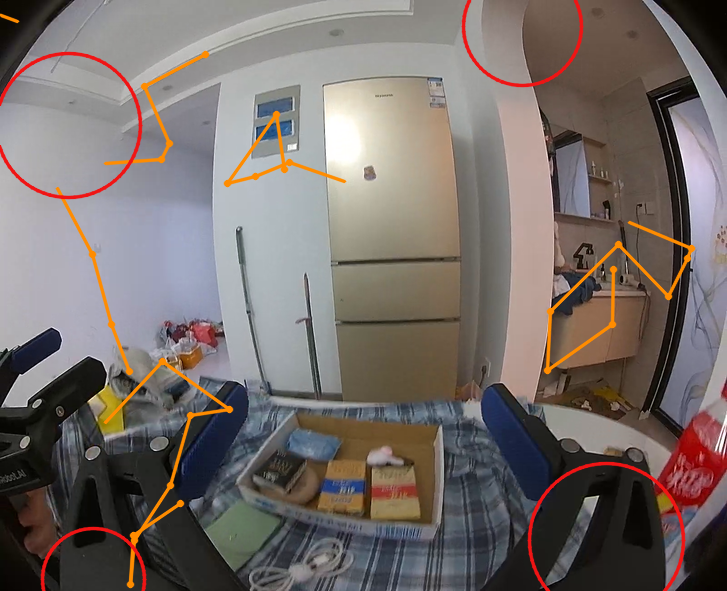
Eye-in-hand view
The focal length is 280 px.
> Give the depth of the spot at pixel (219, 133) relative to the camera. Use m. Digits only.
1.513
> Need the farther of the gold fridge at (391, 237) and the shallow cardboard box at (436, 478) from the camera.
gold fridge
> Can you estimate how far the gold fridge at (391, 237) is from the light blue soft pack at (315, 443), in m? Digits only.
0.858
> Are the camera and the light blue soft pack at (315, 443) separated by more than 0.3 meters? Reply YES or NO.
YES.
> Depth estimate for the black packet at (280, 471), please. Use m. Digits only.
0.294
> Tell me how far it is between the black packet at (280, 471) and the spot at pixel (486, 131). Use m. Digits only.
1.594
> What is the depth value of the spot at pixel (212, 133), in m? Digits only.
2.379
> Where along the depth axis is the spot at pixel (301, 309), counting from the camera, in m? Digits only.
1.720
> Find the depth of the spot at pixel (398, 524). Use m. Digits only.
0.219
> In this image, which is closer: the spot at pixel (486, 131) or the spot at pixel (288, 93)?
spot at pixel (486, 131)
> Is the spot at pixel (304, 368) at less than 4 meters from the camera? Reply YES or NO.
YES.
